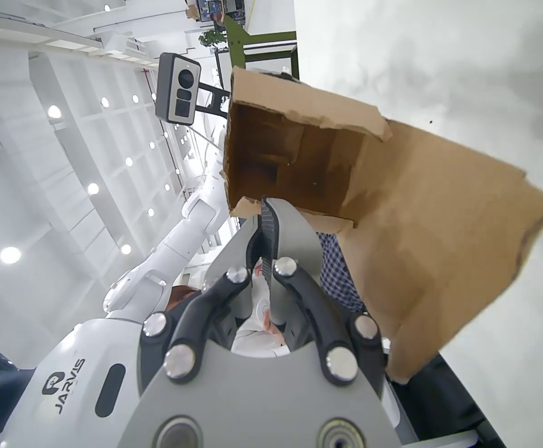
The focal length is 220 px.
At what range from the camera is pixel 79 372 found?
0.936ft

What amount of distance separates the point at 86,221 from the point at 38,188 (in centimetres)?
94.0

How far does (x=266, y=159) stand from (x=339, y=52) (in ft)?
0.995

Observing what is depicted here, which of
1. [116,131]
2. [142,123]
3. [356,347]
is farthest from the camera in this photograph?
[142,123]

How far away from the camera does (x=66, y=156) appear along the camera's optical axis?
11.910 ft

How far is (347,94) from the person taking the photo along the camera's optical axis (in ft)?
1.115

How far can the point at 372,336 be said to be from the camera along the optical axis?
6.4 cm

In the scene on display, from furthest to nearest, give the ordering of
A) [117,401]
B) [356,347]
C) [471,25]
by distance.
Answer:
[117,401] → [471,25] → [356,347]

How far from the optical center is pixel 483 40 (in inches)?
5.14

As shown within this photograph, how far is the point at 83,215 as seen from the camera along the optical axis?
383.7cm

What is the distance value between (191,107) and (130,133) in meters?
6.406

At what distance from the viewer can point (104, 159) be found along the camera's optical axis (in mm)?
4336

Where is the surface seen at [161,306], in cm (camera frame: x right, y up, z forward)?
(-27.1, -20.1, 52.2)

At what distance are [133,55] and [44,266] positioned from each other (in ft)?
14.952

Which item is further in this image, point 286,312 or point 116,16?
point 116,16

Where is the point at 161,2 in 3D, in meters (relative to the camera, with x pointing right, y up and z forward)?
(-2.093, 4.196, 3.489)

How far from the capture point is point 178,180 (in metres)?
6.899

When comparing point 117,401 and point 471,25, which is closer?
point 471,25

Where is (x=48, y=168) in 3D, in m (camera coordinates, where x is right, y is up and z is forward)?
(-3.754, 0.923, 3.272)

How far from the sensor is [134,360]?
334mm

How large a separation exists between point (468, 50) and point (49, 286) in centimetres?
509.4

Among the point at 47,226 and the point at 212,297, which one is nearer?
the point at 212,297

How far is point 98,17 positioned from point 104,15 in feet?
0.366
